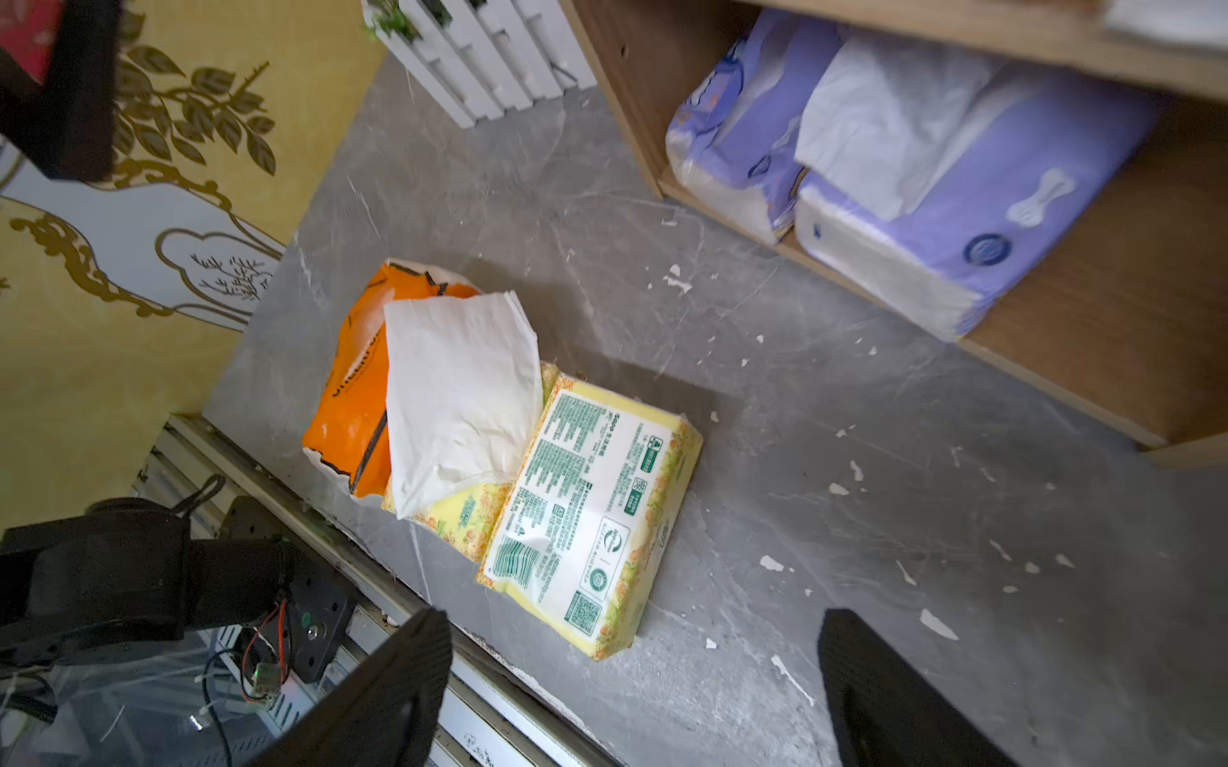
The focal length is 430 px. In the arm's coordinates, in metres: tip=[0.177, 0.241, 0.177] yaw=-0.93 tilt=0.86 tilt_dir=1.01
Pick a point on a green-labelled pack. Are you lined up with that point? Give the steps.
Green-labelled pack: at (592, 512)
Spot straight below the gripper: (745, 578)
Offset right in the image ≈ -0.070 m
Offset up in the image ≈ 0.031 m
Image right, in the arm's axes = (cos(yaw), sin(yaw)) = (cos(-0.93), sin(-0.93)) = (0.598, -0.802)
Image up, in the arm's axes = (-sin(yaw), cos(yaw)) = (0.802, 0.598)
Move = offset right × image right + offset up × image up = -0.070 × (0.598, -0.802) + 0.031 × (0.802, 0.598) = (-0.017, 0.075) m
Target = tip + move = (0.177, 0.241) + (-0.017, 0.075) = (0.160, 0.316) m
Length of the move = √((-0.017)² + 0.075²) = 0.077 m
Lined up (within 0.02 m)? 0.077 ≥ 0.02, so no
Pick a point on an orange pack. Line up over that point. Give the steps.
Orange pack: at (352, 385)
Spot straight below the gripper: (745, 578)
Offset right in the image ≈ -0.242 m
Offset up in the image ≈ 0.110 m
Image right, in the arm's axes = (cos(yaw), sin(yaw)) = (cos(-0.93), sin(-0.93)) = (0.598, -0.802)
Image up, in the arm's axes = (-sin(yaw), cos(yaw)) = (0.802, 0.598)
Move = offset right × image right + offset up × image up = -0.242 × (0.598, -0.802) + 0.110 × (0.802, 0.598) = (-0.056, 0.260) m
Target = tip + move = (0.177, 0.241) + (-0.056, 0.260) = (0.121, 0.501) m
Length of the move = √((-0.056)² + 0.260²) = 0.266 m
Lined up already (within 0.02 m)? 0.266 ≥ 0.02, so no
